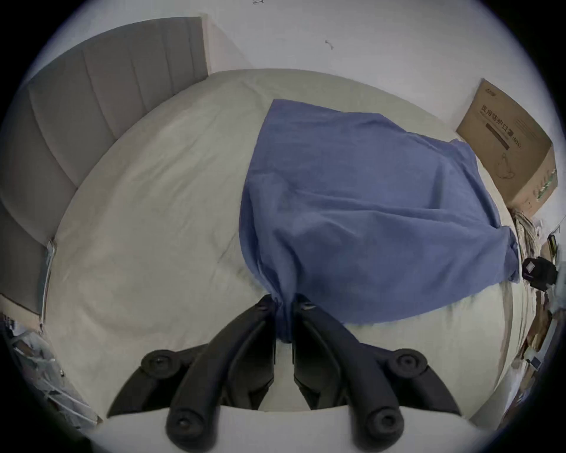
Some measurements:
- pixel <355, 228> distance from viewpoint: 0.159 m
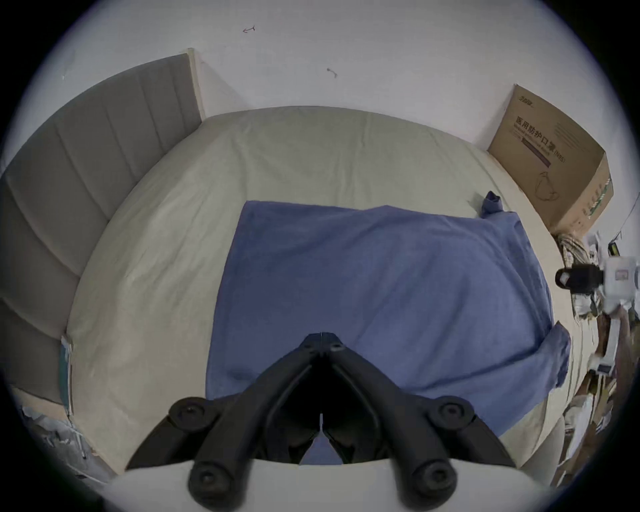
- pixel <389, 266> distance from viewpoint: 0.232 m
